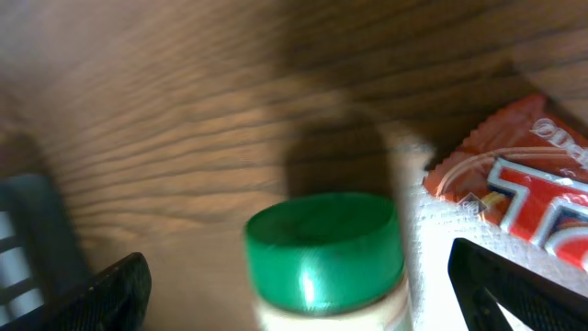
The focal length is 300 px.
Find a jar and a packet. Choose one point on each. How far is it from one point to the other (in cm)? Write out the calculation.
Jar: at (325, 256), depth ≈ 9.7 cm
Packet: at (513, 174), depth ≈ 10.6 cm
Difference across the image ≈ 7.3 cm
Depth difference = 10.6 - 9.7 = 0.9 cm
Total distance = √(difference across the image² + depth difference²) = √(7.3² + 0.9²) = 7.4 cm
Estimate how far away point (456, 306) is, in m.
0.087
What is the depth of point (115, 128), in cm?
22.4
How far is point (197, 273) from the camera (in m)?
0.218
